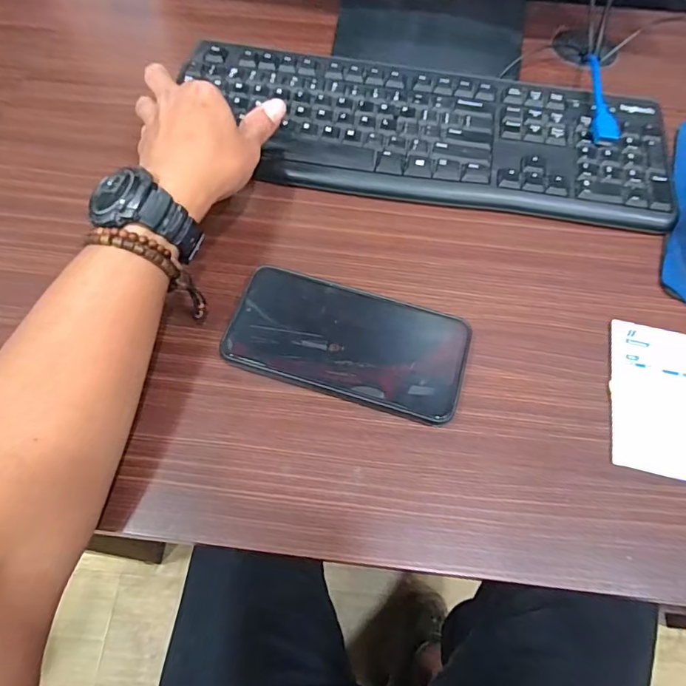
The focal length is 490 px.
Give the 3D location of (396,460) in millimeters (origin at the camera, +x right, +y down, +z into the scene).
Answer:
(34, 75, 314)

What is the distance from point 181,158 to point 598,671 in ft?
1.85

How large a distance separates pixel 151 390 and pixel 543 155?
363 millimetres

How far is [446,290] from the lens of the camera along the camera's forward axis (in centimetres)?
37.2

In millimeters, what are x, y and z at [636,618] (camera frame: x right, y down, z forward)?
(279, 262, 468)

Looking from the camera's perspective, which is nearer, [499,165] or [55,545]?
[55,545]

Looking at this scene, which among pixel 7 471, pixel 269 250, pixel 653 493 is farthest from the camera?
pixel 269 250

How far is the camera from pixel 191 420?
0.32m

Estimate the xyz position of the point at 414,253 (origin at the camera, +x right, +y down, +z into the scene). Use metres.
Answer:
(0.056, -0.070, 0.387)

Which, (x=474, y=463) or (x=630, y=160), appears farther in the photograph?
(x=630, y=160)

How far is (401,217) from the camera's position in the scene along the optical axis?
40.2cm

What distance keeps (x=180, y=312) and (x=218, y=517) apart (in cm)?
14.6

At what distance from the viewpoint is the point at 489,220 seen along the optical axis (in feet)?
1.30

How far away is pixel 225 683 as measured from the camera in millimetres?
480

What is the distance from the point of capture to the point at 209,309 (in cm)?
35.8

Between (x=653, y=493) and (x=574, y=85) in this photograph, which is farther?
(x=574, y=85)

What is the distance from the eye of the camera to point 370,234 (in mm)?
396

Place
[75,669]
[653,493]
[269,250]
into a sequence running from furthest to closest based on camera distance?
[75,669]
[269,250]
[653,493]

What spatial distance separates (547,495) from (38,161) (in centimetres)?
46.2

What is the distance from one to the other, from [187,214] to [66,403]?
0.13m

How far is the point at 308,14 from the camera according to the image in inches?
21.40

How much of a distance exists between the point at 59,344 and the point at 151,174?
11.4 centimetres

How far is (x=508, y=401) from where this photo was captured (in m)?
0.33
